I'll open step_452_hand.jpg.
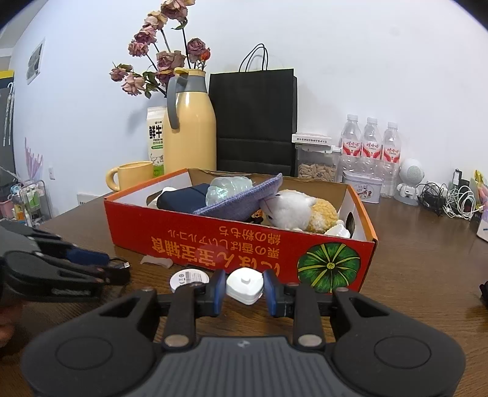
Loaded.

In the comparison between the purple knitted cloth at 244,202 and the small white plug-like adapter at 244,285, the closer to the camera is the small white plug-like adapter.
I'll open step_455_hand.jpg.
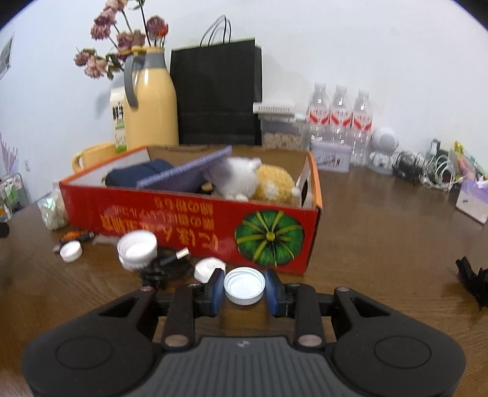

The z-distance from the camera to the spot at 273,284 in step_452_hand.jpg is 11.1 cm.
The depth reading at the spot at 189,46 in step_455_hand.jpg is 55.6 cm.
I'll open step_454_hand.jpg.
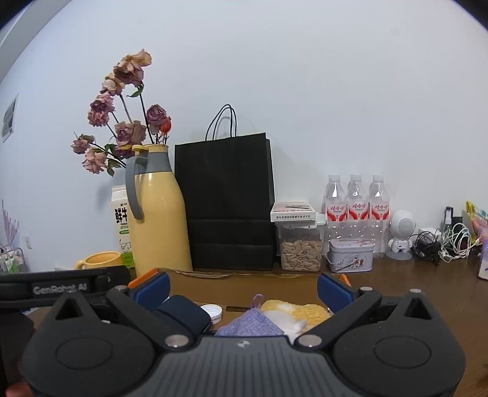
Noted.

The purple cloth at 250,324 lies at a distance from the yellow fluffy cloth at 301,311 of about 8.0 cm.
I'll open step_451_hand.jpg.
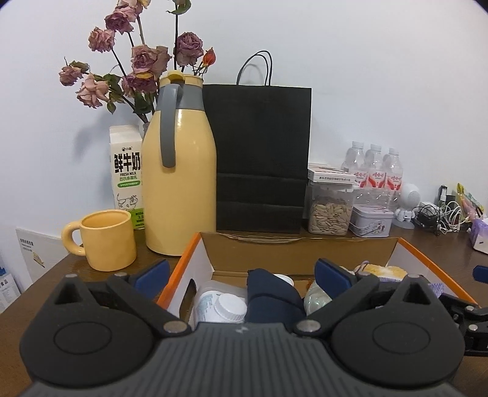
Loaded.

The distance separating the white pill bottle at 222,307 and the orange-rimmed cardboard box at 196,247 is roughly 11.5 cm.
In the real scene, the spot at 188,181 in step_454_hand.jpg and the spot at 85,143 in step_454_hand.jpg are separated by 37.8 cm, point to point.
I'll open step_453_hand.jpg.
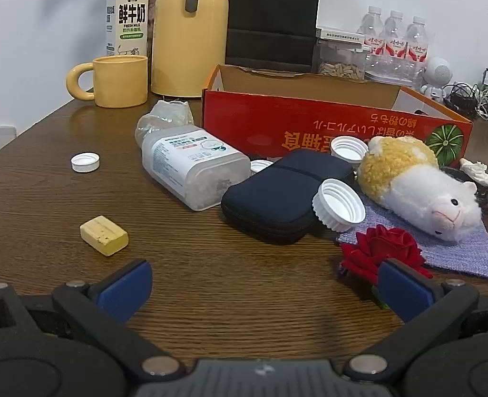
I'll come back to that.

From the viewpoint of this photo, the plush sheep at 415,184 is 26.0 cm away.
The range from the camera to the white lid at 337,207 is 24.9 cm.
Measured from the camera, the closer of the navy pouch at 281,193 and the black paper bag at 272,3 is the navy pouch.
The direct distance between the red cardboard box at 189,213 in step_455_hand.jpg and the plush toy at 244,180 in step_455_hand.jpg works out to 7.4 cm.
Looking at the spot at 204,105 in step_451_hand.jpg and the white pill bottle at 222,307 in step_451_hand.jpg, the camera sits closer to the white pill bottle at 222,307 in step_451_hand.jpg.
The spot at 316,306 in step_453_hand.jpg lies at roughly 20.5 cm from the camera.
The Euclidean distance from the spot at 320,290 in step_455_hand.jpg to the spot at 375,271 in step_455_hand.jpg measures 7.3 cm.
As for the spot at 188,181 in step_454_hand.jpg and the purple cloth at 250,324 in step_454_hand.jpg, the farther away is the spot at 188,181 in step_454_hand.jpg.
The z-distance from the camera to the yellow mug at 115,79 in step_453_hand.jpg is 52.4 cm.
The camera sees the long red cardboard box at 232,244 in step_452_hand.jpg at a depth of 22.1 cm.
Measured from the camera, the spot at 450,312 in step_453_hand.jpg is 7.6 cm away.
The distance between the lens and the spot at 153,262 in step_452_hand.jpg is 25.9 cm.
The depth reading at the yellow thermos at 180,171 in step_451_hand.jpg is 34.6 cm.
